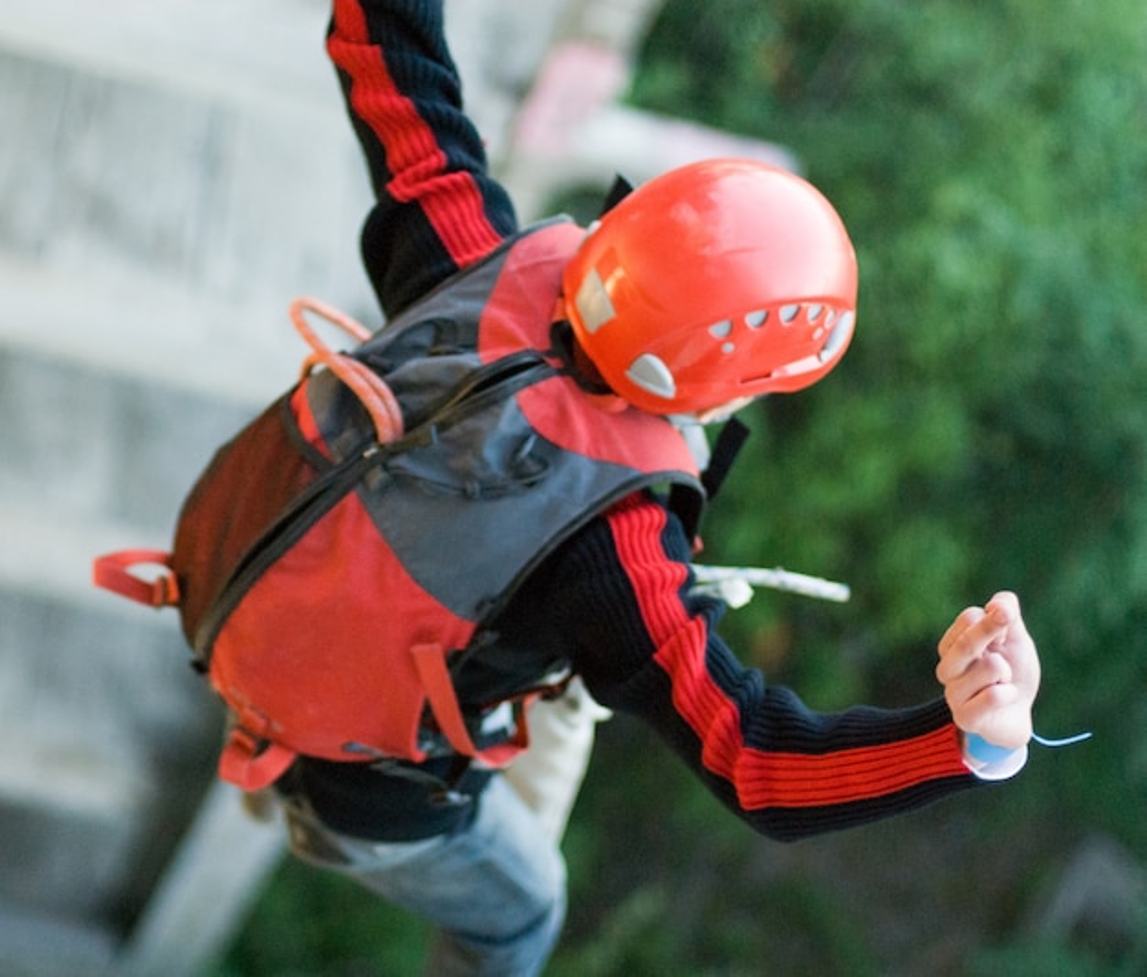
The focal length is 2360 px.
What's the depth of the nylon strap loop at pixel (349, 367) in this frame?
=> Close to 1.83 metres.
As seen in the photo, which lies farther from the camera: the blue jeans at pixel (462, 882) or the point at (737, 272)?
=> My answer is the blue jeans at pixel (462, 882).
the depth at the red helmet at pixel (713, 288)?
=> The depth is 1.73 metres.
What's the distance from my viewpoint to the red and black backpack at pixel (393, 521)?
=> I'd say 1.82 metres.
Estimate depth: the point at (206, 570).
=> Looks like 1.97 metres.
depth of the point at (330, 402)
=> 1.89 metres or so.
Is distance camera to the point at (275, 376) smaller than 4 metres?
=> yes
